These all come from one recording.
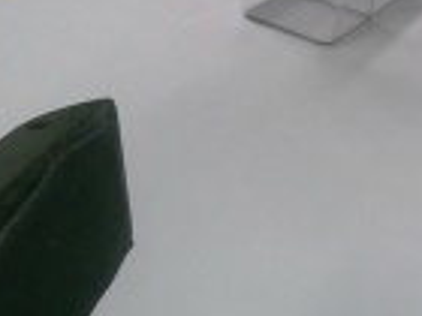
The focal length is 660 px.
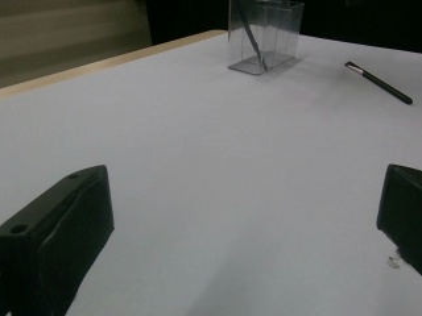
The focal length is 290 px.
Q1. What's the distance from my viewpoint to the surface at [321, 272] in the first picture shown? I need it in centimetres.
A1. approx. 22 cm

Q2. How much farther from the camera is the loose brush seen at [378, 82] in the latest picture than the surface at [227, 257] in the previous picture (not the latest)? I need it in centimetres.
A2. 17 cm

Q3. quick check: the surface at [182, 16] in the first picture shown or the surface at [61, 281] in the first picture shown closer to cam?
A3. the surface at [61, 281] in the first picture shown

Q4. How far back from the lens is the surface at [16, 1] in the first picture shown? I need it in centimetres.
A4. approx. 37 cm

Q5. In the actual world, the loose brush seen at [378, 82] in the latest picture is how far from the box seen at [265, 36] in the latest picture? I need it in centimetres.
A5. approx. 17 cm

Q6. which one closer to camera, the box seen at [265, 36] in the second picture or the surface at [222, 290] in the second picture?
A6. the surface at [222, 290] in the second picture

